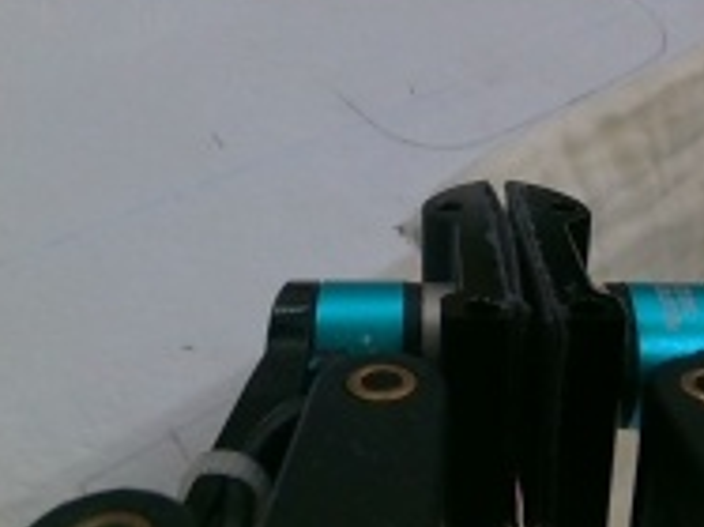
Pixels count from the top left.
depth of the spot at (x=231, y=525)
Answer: Around 6.2 cm.
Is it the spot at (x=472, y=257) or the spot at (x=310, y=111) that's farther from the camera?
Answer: The spot at (x=310, y=111).
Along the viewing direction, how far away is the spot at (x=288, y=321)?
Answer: Around 8.6 cm.
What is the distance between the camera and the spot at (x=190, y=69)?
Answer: Around 24.2 cm.
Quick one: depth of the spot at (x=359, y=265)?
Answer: Around 20.9 cm.
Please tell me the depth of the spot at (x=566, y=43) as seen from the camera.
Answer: Around 28.6 cm.
